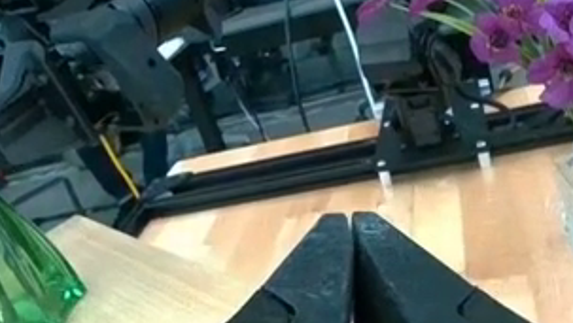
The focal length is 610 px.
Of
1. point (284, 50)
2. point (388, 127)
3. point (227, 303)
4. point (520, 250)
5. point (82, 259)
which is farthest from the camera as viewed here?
point (284, 50)

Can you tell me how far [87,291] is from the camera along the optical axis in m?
0.352

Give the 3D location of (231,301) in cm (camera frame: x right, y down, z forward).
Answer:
(-2.7, 6.9, 30.4)

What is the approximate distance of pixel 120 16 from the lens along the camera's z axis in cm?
29.0

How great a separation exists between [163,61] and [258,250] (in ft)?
1.207

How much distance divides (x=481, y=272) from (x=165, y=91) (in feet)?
1.055

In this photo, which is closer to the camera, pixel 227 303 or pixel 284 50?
pixel 227 303

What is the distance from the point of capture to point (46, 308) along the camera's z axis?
32.4 cm

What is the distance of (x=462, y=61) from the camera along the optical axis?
2.057ft

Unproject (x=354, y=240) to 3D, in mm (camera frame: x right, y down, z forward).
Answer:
(10, 12, 93)

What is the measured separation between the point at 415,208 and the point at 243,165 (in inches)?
10.79

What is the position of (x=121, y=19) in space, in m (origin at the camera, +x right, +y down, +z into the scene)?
(-0.078, -0.067, 0.287)

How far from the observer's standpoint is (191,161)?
0.884 m

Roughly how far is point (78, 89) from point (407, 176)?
445mm

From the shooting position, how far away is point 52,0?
11.97 inches

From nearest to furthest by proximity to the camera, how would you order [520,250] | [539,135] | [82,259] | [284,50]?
[82,259], [520,250], [539,135], [284,50]

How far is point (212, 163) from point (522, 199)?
1.420 feet

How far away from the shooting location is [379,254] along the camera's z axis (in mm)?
88

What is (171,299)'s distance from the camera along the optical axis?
1.054 ft

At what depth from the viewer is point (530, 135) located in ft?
2.084

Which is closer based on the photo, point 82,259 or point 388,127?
point 82,259

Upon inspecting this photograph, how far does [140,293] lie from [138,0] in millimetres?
158
